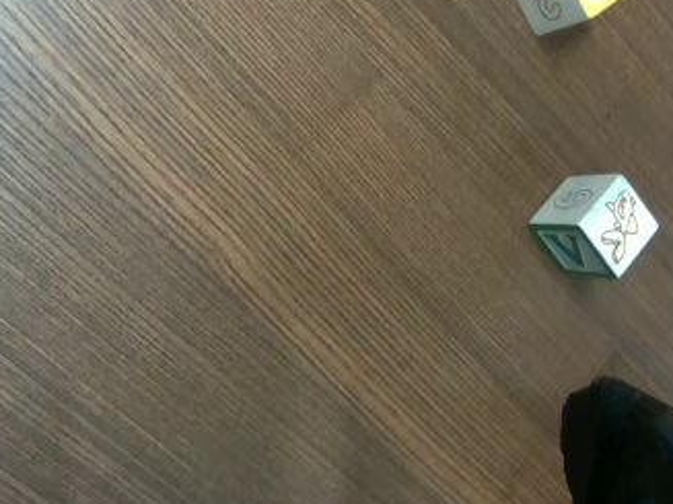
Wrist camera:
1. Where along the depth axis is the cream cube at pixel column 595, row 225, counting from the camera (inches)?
10.2
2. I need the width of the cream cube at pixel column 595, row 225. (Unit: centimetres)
4.0
